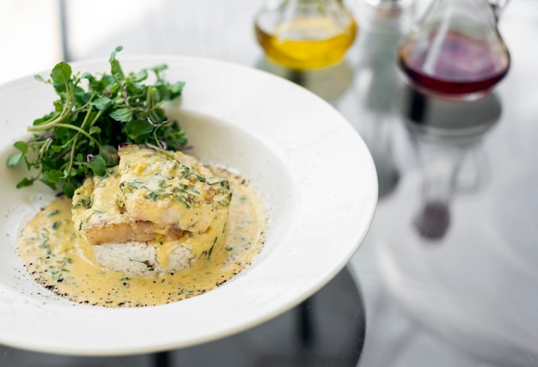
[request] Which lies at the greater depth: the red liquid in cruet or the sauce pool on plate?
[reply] the red liquid in cruet
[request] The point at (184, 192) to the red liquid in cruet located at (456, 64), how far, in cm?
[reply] approx. 28 centimeters
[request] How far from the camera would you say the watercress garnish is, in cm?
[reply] approx. 74 centimeters
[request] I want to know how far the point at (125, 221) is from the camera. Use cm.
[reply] approx. 68 centimeters
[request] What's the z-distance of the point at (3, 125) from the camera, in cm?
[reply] approx. 75 centimeters
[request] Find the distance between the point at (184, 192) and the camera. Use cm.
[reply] approx. 68 centimeters
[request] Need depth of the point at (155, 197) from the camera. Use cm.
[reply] approx. 67 centimeters
